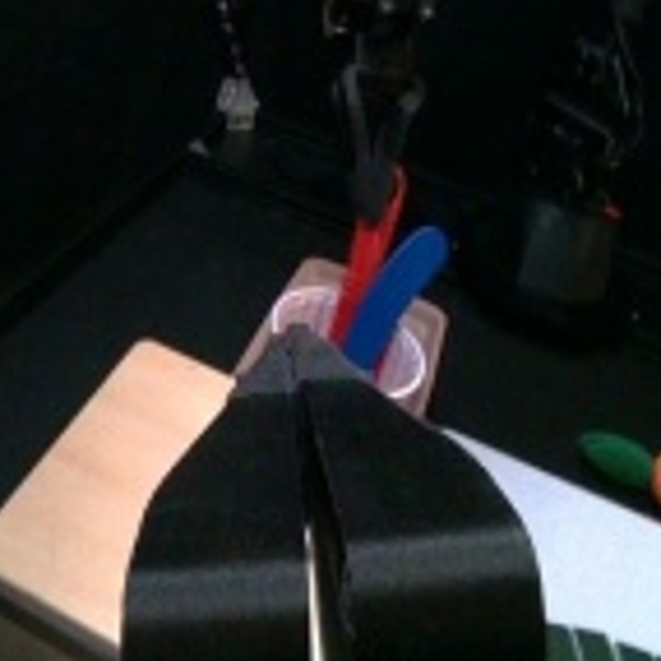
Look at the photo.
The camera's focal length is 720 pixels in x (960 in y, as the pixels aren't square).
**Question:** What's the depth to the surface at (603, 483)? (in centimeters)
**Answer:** 64.8

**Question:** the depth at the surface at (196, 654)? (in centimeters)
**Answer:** 6.8

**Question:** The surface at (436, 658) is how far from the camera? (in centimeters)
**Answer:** 7.8

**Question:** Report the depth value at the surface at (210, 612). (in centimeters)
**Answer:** 6.9

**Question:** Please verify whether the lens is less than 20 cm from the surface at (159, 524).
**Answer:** yes

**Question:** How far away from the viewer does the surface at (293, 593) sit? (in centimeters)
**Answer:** 7.1

